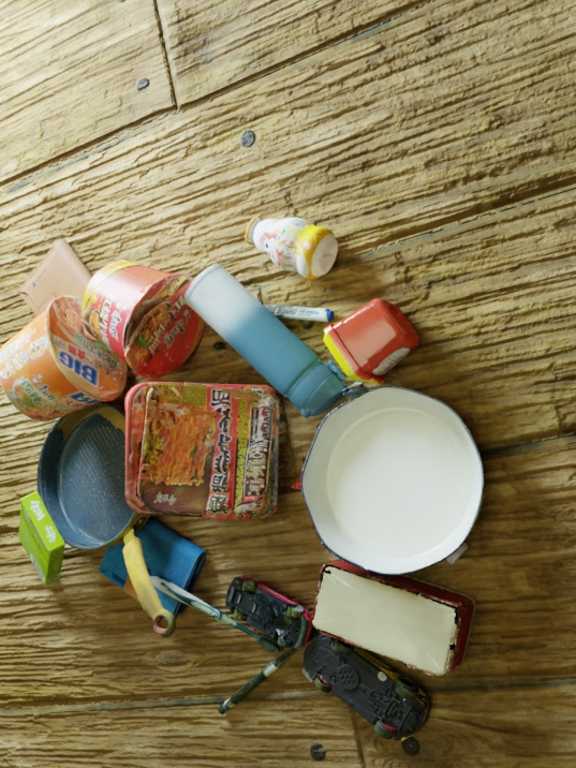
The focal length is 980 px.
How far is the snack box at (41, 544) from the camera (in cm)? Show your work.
Opposite edges: (21, 501), (60, 575)
True span across the line of sight ≈ 11.4 cm
Span in pixels = √((60 − 21)² + (575 − 501)²) = 84 px
Depth = focal length × true span ÷ span in pixels = 980 × 11.4 ÷ 84 = 133.0 cm
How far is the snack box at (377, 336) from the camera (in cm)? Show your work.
Opposite edges: (336, 364), (409, 321)
True span across the line of sight ≈ 9.5 cm
Span in pixels = √((409 − 336)² + (364 − 321)²) = 85 px
Depth = focal length × true span ÷ span in pixels = 980 × 9.5 ÷ 85 = 109.5 cm
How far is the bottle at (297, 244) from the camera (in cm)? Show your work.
Opposite edges: (247, 225), (336, 260)
True span across the line of sight ≈ 11.3 cm
Span in pixels = √((336 − 247)² + (260 − 225)²) = 96 px
Depth = focal length × true span ÷ span in pixels = 980 × 11.3 ÷ 96 = 115.4 cm
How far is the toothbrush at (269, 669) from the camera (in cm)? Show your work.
Opposite edges: (219, 713), (310, 630)
True span across the line of sight ≈ 15.3 cm
Span in pixels = √((310 − 219)² + (713 − 630)²) = 123 px
Depth = focal length × true span ÷ span in pixels = 980 × 15.3 ÷ 123 = 121.9 cm
